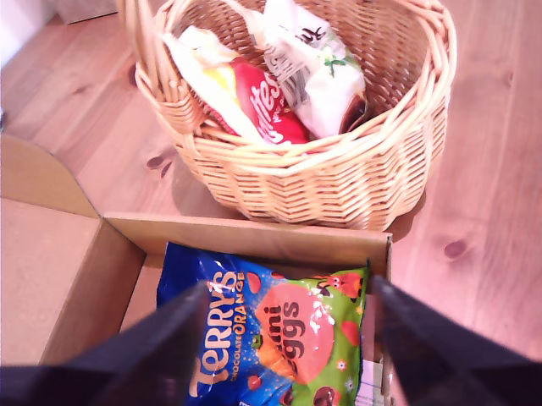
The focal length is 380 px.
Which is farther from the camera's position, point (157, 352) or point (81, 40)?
point (81, 40)

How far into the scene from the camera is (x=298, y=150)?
20.0 cm

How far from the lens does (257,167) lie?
8.19 inches

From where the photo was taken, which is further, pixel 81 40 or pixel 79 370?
pixel 81 40

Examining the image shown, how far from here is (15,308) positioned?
0.783 ft

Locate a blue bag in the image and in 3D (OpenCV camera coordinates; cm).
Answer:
(271,335), at (-0.3, 8.2, 24.5)

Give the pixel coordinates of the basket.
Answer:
(314, 172)

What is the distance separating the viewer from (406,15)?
0.249 meters

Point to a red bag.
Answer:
[267, 106]

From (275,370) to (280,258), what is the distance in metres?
0.075

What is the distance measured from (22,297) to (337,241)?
0.658ft

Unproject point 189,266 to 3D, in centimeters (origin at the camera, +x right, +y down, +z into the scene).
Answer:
(-6.4, 4.3, 28.2)

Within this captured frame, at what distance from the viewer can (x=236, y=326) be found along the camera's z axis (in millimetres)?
260

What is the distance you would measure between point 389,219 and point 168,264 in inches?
6.24

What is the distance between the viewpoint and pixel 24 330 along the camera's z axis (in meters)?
0.235

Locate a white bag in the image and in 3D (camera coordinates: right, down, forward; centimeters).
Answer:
(318, 67), at (2.4, -8.1, 22.2)

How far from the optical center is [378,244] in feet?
0.744

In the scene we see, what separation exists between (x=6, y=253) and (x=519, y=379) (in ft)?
0.940

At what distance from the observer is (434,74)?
0.211m

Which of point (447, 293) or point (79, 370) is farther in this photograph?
point (447, 293)

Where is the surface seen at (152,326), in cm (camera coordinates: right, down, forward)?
(-3.2, 3.0, 9.9)
